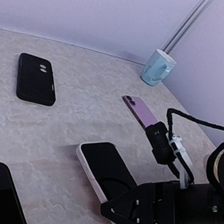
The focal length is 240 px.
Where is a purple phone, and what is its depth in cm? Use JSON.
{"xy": [140, 111], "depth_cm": 60.8}
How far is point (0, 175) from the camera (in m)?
0.254
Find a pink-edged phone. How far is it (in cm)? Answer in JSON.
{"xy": [101, 170], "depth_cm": 34.2}
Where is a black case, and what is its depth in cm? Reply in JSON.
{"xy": [37, 79], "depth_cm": 43.8}
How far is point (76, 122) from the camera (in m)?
0.436
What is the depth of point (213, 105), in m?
0.864
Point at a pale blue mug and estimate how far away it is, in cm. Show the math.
Location: (156, 68)
Endpoints: (147, 61), (166, 76)
Apparent span = sqrt((166 - 147)**2 + (76 - 61)**2) = 24 px
Actual span ~ 8.1 cm
Distance from the camera = focal length * actual span / apparent span = 240 * 8.1 / 24 = 81.0 cm
